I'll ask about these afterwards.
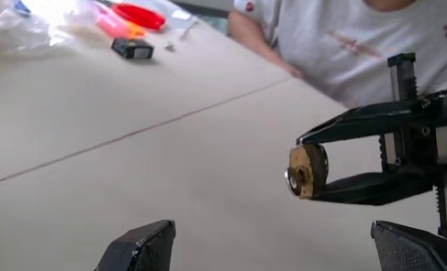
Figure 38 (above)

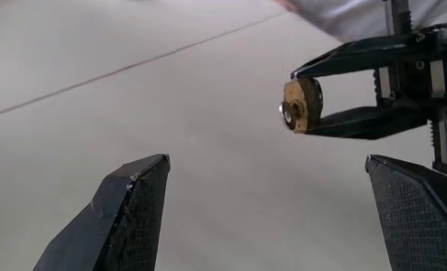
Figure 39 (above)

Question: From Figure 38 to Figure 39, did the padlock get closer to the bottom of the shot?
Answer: No.

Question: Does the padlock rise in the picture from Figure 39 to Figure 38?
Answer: No.

